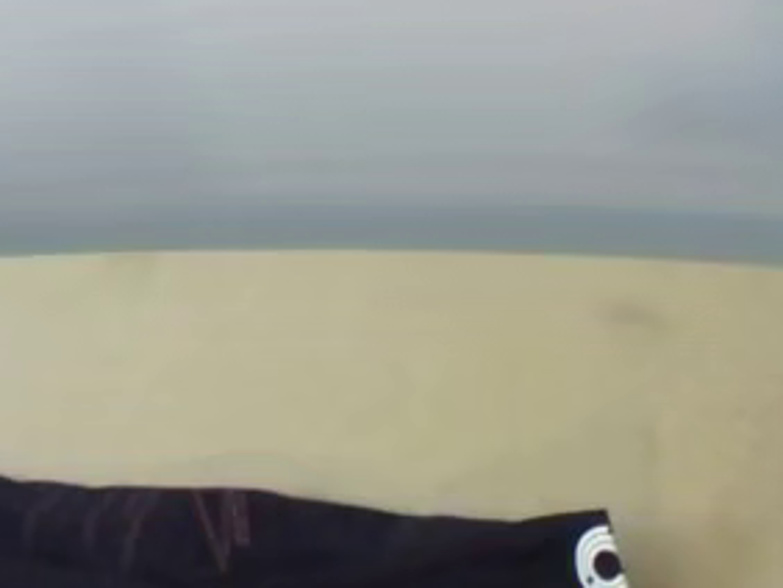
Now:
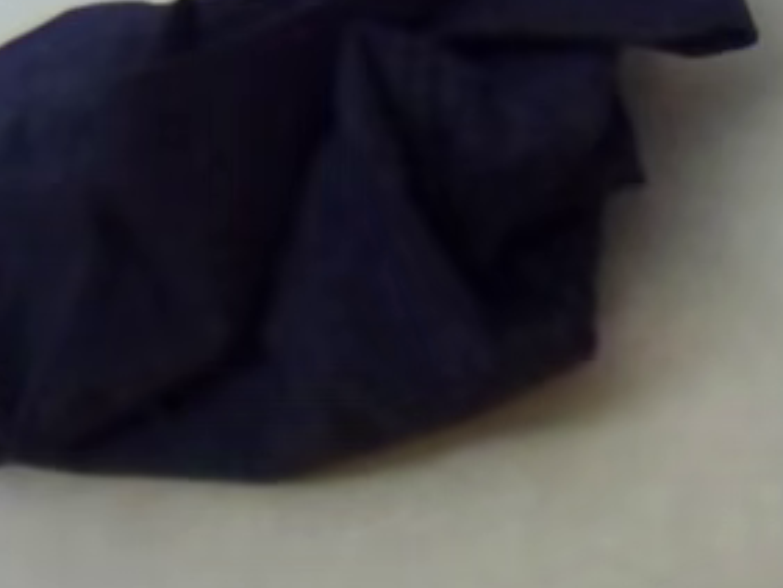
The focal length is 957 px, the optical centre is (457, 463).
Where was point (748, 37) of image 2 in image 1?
out of view
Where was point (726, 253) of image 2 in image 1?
out of view
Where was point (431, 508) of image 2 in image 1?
out of view
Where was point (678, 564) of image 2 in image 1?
out of view
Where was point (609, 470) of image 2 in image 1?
out of view
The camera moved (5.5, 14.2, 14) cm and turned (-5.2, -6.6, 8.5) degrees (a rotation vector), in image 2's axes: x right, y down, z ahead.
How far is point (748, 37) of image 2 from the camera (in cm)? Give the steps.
Match in image 1: out of view, so can't triangulate
Depth by eye ~ 18.3 cm
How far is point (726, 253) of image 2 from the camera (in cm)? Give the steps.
Match in image 1: out of view, so can't triangulate
Depth by eye ~ 19.3 cm
